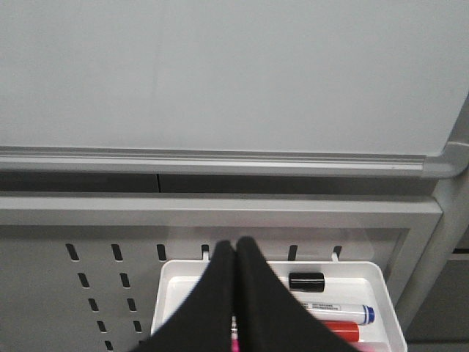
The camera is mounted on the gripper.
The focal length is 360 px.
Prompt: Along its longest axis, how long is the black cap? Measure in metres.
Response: 0.031 metres

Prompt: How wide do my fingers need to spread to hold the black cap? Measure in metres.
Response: 0.017 metres

